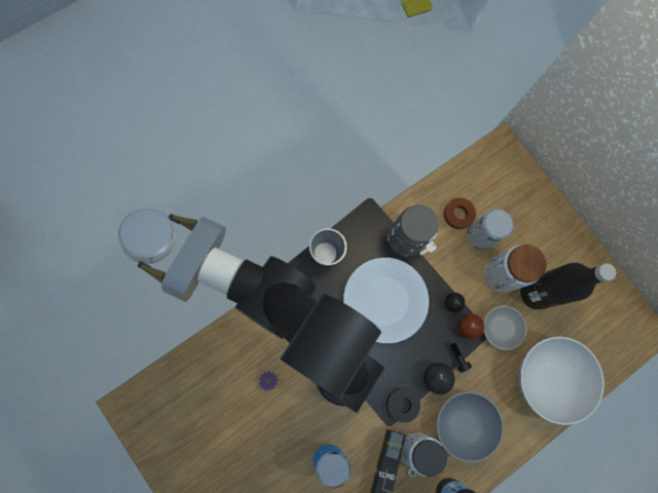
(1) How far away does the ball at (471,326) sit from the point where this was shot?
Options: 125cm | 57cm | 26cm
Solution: 125cm
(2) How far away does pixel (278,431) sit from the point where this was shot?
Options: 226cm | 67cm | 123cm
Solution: 123cm
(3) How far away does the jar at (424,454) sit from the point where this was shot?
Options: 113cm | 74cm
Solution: 113cm
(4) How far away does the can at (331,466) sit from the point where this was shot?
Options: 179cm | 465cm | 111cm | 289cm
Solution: 111cm
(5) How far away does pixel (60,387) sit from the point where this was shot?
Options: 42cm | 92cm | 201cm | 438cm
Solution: 201cm
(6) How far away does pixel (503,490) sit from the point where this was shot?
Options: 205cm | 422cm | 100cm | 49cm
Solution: 205cm
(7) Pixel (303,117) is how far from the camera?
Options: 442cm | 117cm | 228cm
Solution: 228cm
